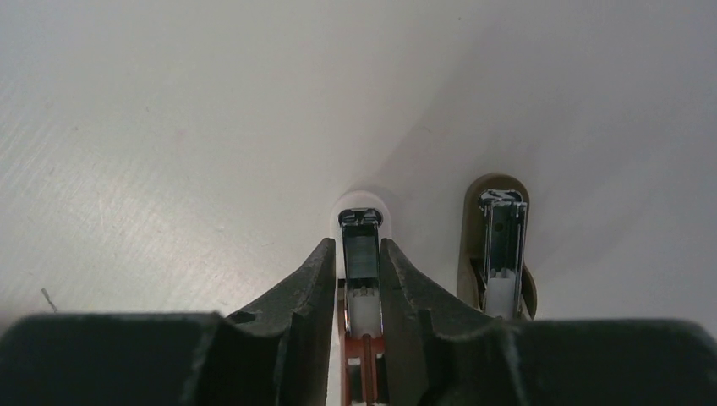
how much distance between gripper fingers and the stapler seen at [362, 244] 0.1 inches.
